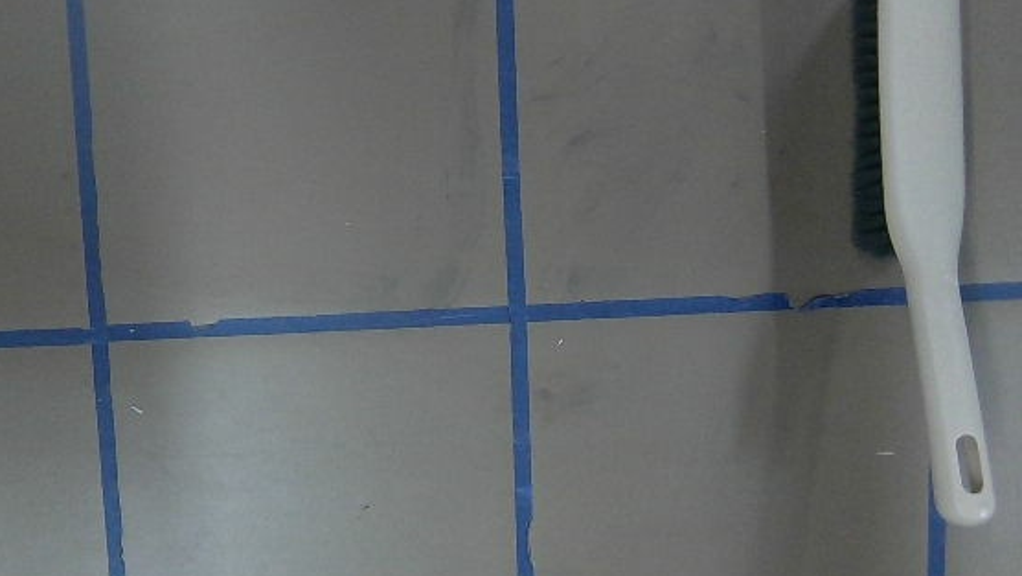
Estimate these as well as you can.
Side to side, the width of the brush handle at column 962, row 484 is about 2.4 centimetres.
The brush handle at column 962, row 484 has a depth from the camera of 40.3 centimetres.
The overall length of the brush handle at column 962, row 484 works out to 12.5 centimetres.
